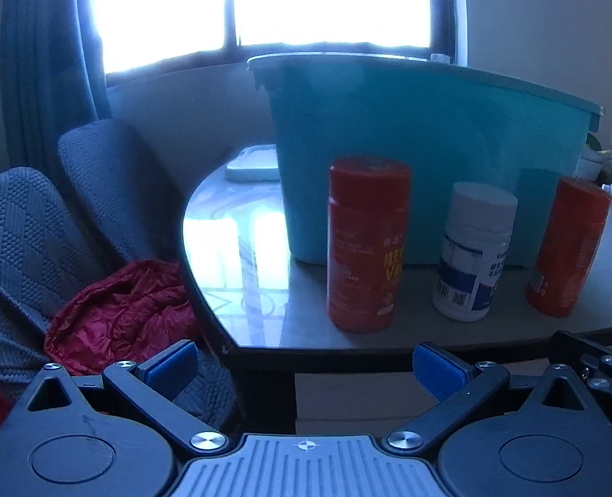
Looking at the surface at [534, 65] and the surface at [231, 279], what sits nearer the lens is the surface at [231, 279].
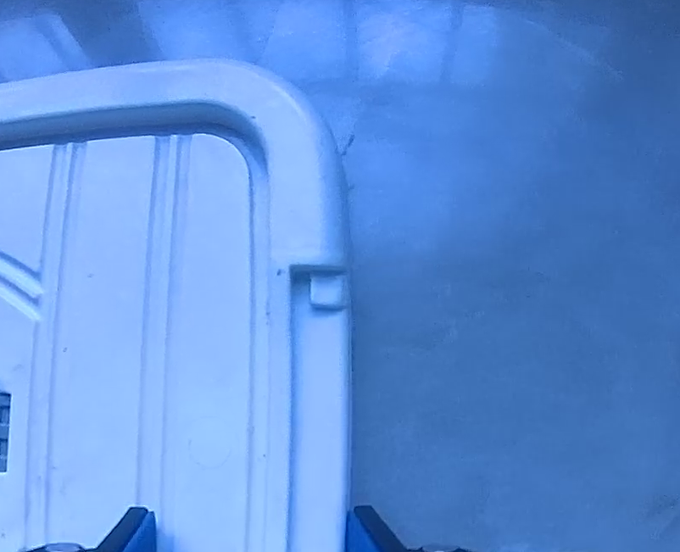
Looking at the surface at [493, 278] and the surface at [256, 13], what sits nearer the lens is the surface at [493, 278].
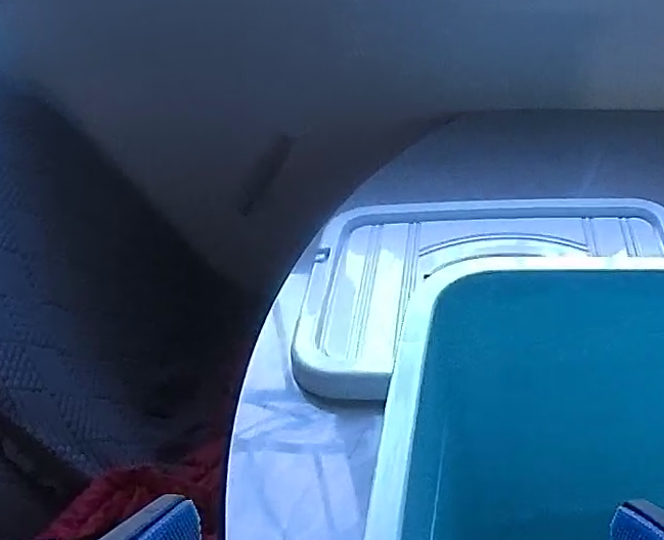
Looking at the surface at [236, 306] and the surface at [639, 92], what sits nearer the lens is the surface at [639, 92].
